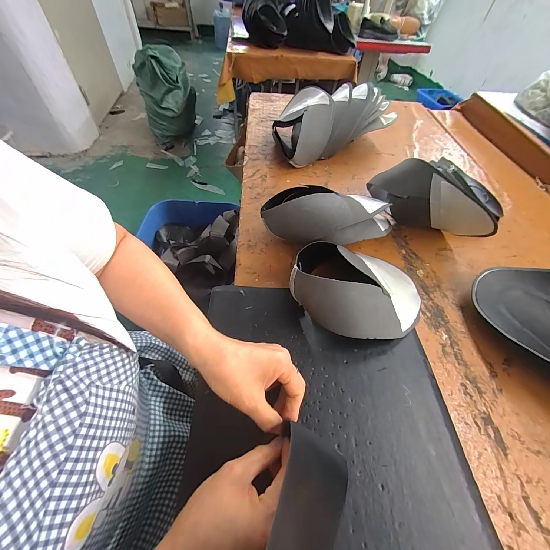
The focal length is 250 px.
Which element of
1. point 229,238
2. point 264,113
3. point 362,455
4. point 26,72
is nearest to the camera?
point 362,455

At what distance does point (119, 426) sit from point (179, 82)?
2.250 metres

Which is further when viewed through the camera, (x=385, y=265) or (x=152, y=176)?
(x=152, y=176)

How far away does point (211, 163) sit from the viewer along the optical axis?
6.012 feet

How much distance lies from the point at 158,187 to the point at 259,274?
1.642 metres

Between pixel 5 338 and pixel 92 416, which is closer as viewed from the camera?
pixel 5 338

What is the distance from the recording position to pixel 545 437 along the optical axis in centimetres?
31.5

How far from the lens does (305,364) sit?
1.095 feet

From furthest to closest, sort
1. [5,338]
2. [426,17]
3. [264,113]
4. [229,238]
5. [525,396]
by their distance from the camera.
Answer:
[426,17] → [229,238] → [264,113] → [525,396] → [5,338]

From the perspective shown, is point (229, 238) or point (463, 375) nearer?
point (463, 375)

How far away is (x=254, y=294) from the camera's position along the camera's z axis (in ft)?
1.288

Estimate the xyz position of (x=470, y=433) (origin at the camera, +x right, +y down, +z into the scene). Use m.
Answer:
(0.246, 0.199, 0.312)

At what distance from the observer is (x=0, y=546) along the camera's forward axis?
12.7 cm

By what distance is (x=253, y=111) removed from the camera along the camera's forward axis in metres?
0.859

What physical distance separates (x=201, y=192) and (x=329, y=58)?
1056mm

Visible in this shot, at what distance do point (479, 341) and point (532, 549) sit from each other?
231mm

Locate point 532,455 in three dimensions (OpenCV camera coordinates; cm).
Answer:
(31.5, 22.0, 30.2)

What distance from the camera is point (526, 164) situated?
0.750 metres

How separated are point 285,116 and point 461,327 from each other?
2.104 ft

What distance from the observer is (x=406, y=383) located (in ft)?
1.063

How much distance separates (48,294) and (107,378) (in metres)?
0.079

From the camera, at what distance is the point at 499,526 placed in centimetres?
26.2

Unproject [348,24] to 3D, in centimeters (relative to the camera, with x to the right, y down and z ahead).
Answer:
(38.1, -130.2, 128.6)
